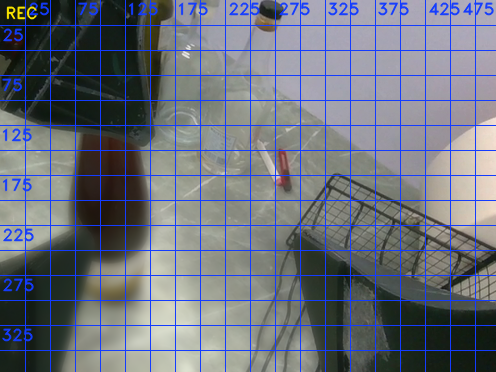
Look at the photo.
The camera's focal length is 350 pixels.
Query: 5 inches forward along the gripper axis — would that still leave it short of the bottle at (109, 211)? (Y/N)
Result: N.
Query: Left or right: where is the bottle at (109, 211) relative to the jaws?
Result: Left.
